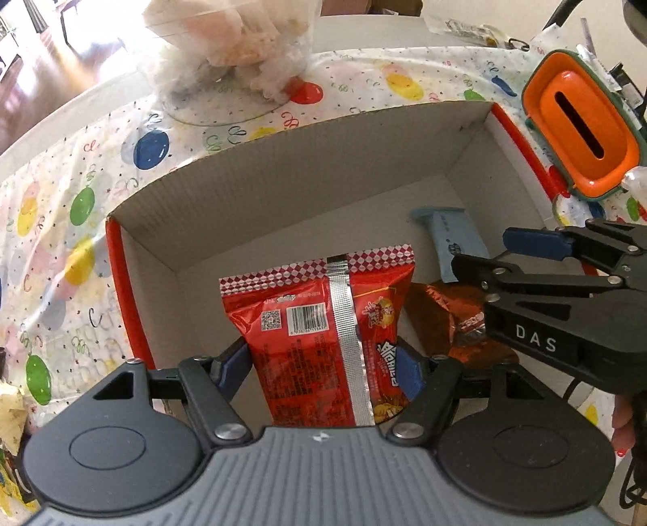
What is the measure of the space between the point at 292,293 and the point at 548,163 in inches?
15.35

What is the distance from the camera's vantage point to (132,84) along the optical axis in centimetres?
29.3

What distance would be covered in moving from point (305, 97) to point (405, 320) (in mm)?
249

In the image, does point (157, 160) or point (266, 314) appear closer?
point (266, 314)

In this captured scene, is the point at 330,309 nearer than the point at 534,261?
Yes

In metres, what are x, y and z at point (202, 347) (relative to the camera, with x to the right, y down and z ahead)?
(-0.090, 0.059, 0.214)

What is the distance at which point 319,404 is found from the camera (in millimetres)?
132

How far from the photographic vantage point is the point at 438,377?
85 millimetres

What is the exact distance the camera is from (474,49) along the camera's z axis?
346 mm

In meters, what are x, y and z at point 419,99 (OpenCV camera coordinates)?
(0.120, -0.205, 0.309)

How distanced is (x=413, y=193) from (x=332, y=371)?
0.193 metres

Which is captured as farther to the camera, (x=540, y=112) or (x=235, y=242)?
(x=540, y=112)

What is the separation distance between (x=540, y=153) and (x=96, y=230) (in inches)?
20.96

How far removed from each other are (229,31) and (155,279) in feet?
0.632

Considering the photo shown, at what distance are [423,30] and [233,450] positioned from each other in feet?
1.886

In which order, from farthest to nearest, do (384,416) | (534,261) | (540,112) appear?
(540,112) > (534,261) > (384,416)

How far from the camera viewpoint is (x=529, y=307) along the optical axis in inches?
3.93

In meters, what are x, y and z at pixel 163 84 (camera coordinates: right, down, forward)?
(-0.167, -0.197, 0.246)

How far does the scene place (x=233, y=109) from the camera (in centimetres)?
27.8

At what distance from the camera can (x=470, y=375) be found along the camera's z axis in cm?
8.6

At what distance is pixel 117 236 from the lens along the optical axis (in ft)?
0.438

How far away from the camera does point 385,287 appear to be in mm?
136

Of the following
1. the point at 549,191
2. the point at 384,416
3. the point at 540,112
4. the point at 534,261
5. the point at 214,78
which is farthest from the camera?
the point at 540,112
